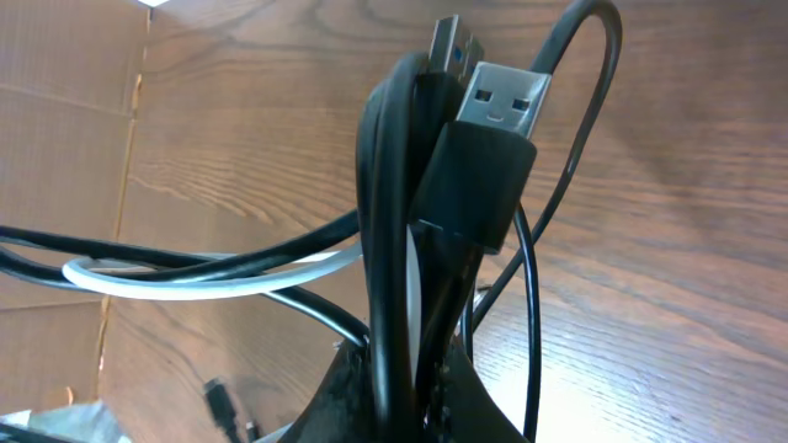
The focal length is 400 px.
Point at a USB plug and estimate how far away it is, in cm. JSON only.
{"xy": [507, 90], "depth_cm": 8.5}
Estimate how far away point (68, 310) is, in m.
0.770
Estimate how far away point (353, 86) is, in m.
0.414
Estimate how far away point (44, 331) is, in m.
0.749
